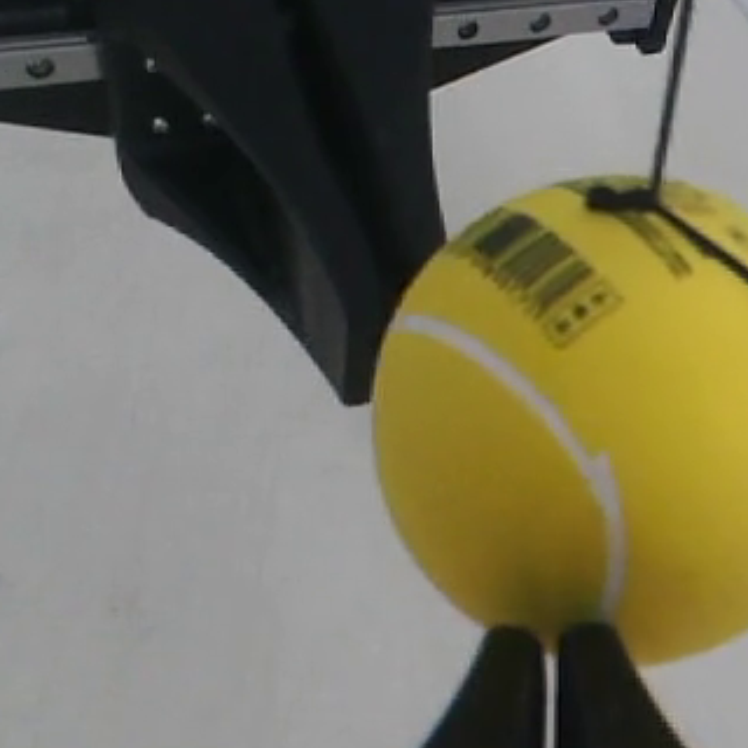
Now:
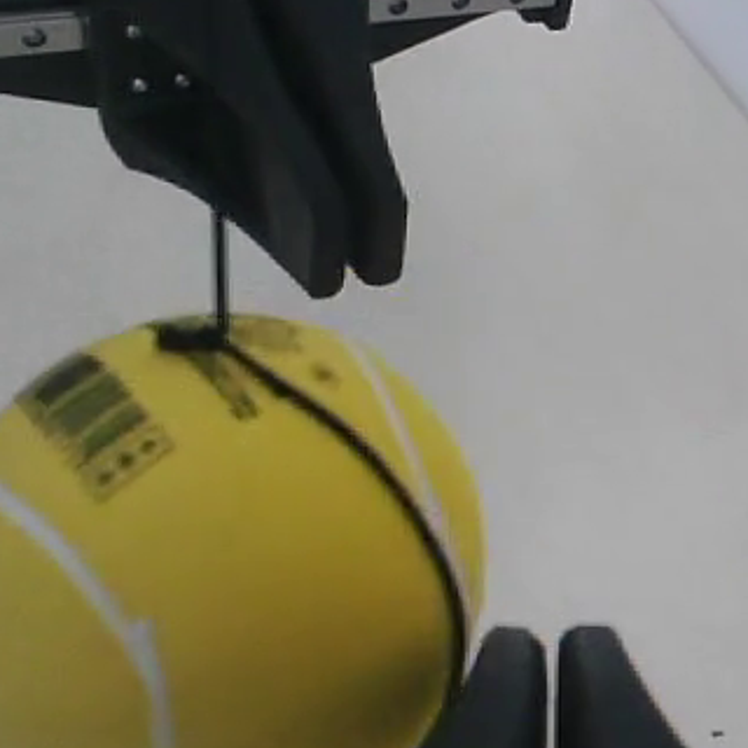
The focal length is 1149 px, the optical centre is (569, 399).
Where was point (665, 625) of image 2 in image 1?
[736, 651]
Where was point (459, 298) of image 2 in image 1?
hidden
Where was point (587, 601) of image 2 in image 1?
hidden
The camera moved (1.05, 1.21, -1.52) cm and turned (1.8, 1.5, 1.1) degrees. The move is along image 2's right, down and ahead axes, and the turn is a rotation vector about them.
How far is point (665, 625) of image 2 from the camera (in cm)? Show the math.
In image 1: (736, 651)
Lens distortion: small
With the camera's turn undone = (736, 651) rotated by (-1.8, -1.5, -1.1) degrees = (712, 685)
Disparity in y = 685 - 625 = 60 px
Pixels from centre = 685 - 399 = 286 px
Depth = (focal length * move down - pixels from centre * move ahead) / disparity = (1149 * 1.21 - 286 * (-1.52)) / 60 = (1390.29 - (-434.72)) / 60 = 1825.01 / 60 = 30.4 cm
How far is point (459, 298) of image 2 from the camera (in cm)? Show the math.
In image 1: hidden, so can't triangulate
Estimated depth: about 42.7 cm
